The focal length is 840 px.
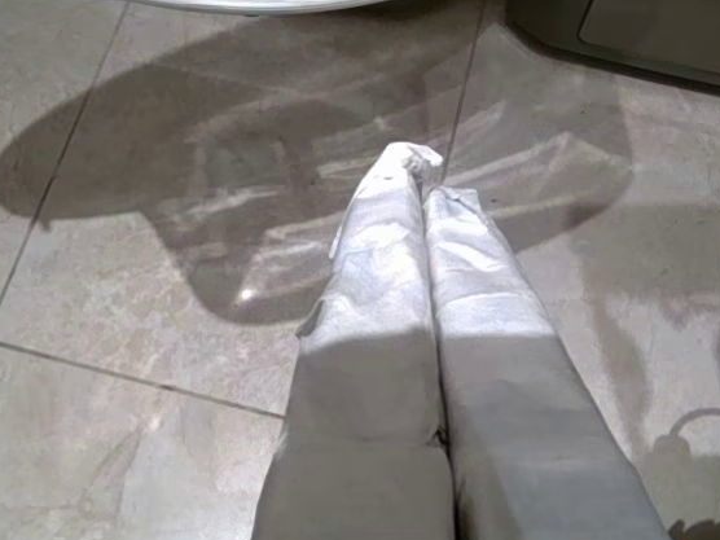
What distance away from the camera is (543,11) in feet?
2.45

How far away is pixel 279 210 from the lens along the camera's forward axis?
0.75 metres

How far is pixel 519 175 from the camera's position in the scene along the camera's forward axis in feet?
2.50

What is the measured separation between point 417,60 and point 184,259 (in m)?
0.29

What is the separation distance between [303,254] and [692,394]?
1.120ft

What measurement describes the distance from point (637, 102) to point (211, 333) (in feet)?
1.46

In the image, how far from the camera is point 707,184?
0.76m

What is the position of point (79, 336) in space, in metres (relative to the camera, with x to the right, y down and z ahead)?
(-0.236, 0.055, 0.706)

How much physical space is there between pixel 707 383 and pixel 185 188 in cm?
47.4

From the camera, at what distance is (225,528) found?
0.65 meters

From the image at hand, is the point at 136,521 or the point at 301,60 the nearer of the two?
the point at 136,521

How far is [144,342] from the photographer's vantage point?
704 millimetres

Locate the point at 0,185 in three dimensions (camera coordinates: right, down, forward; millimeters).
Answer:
(-325, -77, 752)

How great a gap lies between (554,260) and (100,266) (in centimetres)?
39.3

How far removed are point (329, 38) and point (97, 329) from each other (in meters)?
0.35

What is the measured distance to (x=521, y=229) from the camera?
744 millimetres

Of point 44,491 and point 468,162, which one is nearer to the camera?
point 44,491

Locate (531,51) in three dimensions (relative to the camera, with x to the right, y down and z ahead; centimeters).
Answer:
(16.4, -21.1, 80.9)

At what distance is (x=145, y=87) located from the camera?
790 mm

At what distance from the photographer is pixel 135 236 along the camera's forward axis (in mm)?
737

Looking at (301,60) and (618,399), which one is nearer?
(618,399)
